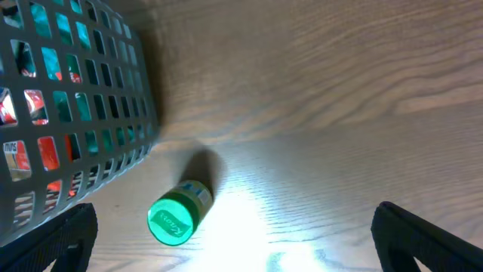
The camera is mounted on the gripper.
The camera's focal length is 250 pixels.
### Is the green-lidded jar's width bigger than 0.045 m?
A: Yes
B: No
A

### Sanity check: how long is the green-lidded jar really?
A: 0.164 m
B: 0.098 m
B

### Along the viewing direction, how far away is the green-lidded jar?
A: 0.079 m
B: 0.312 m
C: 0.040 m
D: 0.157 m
B

